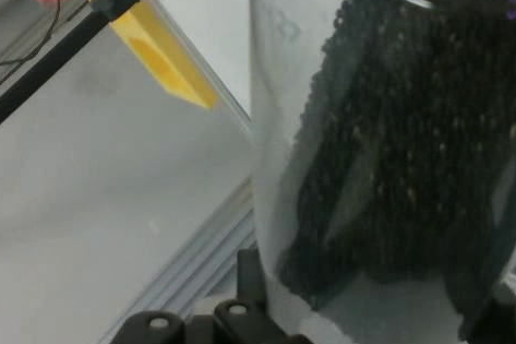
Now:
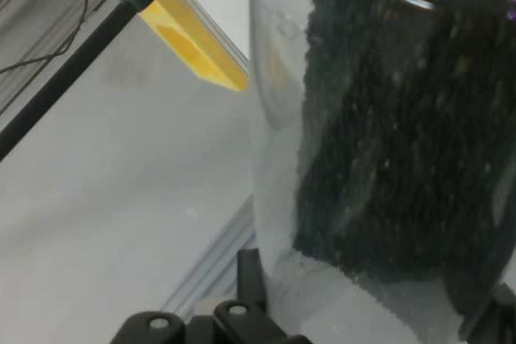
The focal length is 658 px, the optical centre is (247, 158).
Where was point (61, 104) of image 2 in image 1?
[27, 111]
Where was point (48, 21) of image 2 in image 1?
[19, 28]
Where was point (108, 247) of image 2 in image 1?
[66, 258]
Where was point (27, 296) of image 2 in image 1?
out of view
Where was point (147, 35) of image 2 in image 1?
[118, 46]
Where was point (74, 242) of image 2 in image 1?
[31, 252]
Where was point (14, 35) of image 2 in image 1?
out of view
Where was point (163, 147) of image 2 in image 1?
[128, 160]
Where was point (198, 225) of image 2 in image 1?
[158, 240]
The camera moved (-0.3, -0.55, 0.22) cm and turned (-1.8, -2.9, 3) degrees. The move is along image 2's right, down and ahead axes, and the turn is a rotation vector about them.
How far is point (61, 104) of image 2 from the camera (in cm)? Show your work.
Match in image 1: (27, 111)
Lens distortion: small
Corrected for the turn = (27, 111) rotated by (1.8, 2.9, -3) degrees = (60, 102)
Parallax in y = 102 − 104 = -2 px, too small to triangulate
Depth ≈ 166.7 cm
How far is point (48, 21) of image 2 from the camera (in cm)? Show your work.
Match in image 1: (19, 28)
Lens distortion: small
Corrected for the turn = (19, 28) rotated by (1.8, 2.9, -3) degrees = (47, 20)
Parallax in x = 47 − 48 = -1 px, too small to triangulate
Depth ≈ 239.4 cm
